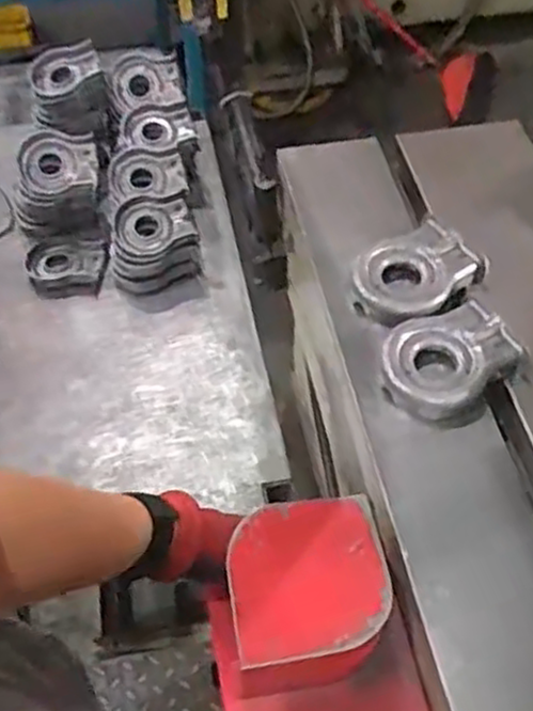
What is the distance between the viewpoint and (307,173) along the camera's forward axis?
930 mm

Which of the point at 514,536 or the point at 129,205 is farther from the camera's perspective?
the point at 129,205

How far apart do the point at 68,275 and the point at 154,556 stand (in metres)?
0.835

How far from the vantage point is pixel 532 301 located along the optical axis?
768 mm

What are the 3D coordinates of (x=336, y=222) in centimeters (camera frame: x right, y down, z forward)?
(8.2, -15.3, 93.5)

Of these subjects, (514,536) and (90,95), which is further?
(90,95)

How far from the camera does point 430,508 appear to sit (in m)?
0.647

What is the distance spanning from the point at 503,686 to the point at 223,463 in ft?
1.896

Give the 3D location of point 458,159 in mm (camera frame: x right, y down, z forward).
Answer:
(244, -246, 1022)

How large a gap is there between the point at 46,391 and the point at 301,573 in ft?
2.312

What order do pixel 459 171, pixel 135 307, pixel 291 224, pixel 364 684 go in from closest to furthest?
pixel 364 684 < pixel 291 224 < pixel 459 171 < pixel 135 307

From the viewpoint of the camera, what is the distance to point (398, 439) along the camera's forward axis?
2.292 ft

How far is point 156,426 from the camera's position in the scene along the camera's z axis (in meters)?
1.138

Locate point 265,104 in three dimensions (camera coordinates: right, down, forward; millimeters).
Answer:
(-2, -851, 2786)

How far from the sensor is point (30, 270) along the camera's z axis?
4.282 feet

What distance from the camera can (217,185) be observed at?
1476 mm

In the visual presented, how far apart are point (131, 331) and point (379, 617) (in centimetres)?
79.4

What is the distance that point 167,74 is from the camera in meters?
1.506

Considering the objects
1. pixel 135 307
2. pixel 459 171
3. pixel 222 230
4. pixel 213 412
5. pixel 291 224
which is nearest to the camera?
pixel 291 224

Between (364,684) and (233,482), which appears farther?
(233,482)

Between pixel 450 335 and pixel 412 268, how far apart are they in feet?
0.353

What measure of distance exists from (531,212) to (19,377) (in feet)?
2.444

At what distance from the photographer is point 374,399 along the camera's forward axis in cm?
71.7
